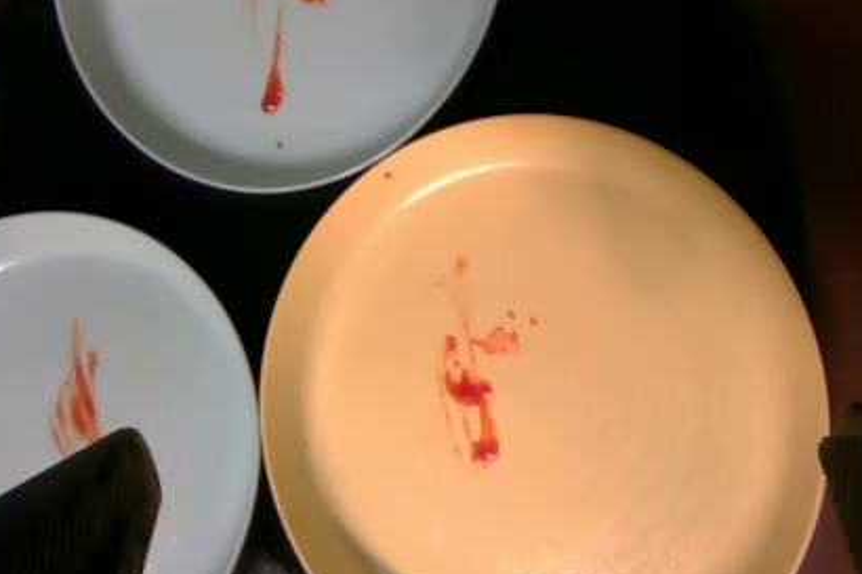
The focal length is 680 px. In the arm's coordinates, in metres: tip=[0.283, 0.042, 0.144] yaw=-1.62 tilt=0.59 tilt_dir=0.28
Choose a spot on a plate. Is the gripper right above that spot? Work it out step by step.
Plate: at (547, 413)
Where the gripper would land: (564, 376)
Gap right in the image ≈ -0.006 m
Gap up in the image ≈ -0.012 m
Image right, in the arm's axes = (cos(yaw), sin(yaw)) = (cos(-1.62), sin(-1.62)) = (-0.049, -0.999)
Image up, in the arm's axes = (-sin(yaw), cos(yaw)) = (0.999, -0.049)
Move = gap right * image right + gap up * image up = -0.006 * (-0.049, -0.999) + (-0.012) * (0.999, -0.049) = (-0.012, 0.007) m
Goal = tip + move = (0.283, 0.042) + (-0.012, 0.007) = (0.271, 0.049) m
Length of the move = sqrt((-0.012)^2 + 0.007^2) = 0.014 m
Lined up (within 0.02 m)? 0.014 < 0.02, so yes
